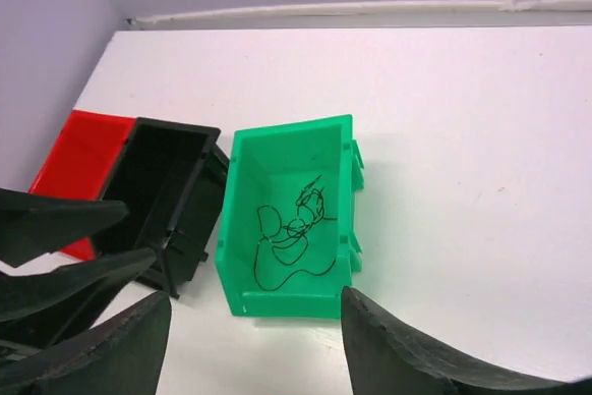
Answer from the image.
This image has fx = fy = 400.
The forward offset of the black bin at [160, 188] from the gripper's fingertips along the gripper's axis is 12.1in.
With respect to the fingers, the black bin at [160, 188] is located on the left.
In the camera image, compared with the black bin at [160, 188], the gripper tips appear lower.
